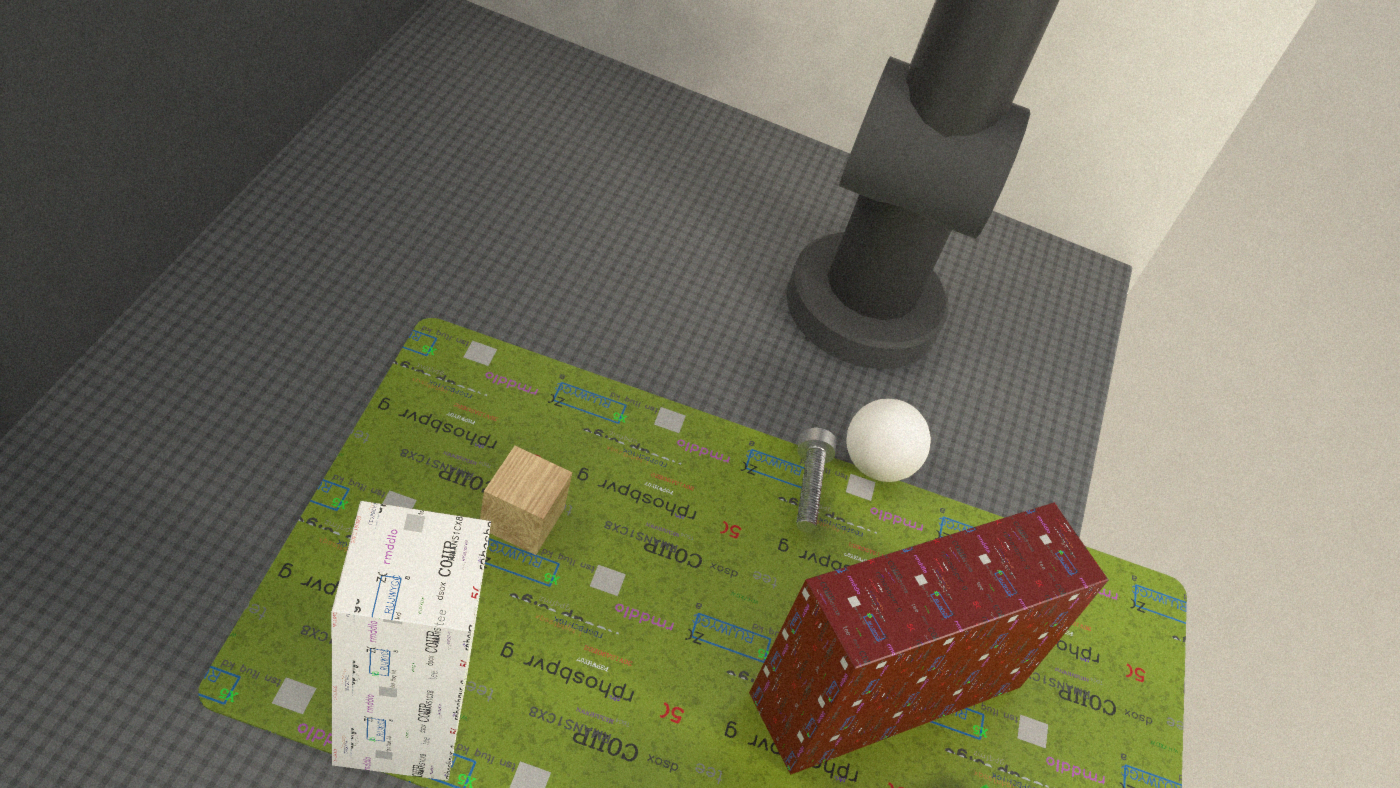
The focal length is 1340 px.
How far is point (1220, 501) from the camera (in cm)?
204.6
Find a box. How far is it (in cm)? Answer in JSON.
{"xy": [921, 633], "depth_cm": 81.9}
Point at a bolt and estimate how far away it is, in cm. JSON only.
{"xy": [815, 458], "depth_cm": 106.1}
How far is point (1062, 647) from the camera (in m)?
1.022
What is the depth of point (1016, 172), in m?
1.307
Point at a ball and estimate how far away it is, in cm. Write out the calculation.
Position in the image: (888, 440)
Edges: (851, 421), (925, 458)
Apparent size = sqrt((925 - 851)^2 + (458 - 421)^2) = 83 px
Real size ≈ 6.5 cm
Distance from the camera = focal length * real size / apparent size = 1340 * 6.5 / 83 = 104.9 cm
